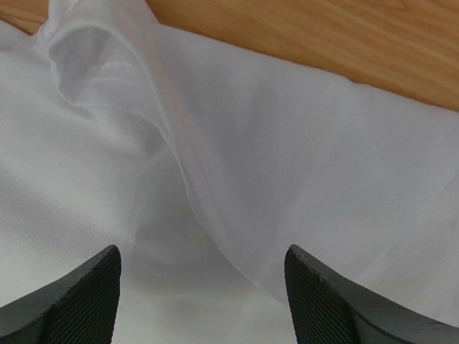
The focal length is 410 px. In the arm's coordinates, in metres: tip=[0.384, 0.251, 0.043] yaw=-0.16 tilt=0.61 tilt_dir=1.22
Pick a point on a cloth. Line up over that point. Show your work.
Cloth: pixel (11, 150)
Where the gripper would land: (198, 226)
Offset right in the image: about -0.070 m
Offset up in the image: about 0.034 m
Image right, in the arm's axes = (cos(yaw), sin(yaw)) = (cos(-0.16), sin(-0.16)) = (0.987, -0.159)
Image up, in the arm's axes = (-sin(yaw), cos(yaw)) = (0.159, 0.987)
Move = offset right * image right + offset up * image up = -0.070 * (0.987, -0.159) + 0.034 * (0.159, 0.987) = (-0.064, 0.045) m
Goal = tip + move = (0.384, 0.251) + (-0.064, 0.045) = (0.320, 0.296) m
Distance to move = sqrt((-0.064)^2 + 0.045^2) = 0.078 m
Lined up already (within 0.02 m)? 0.078 >= 0.02, so no
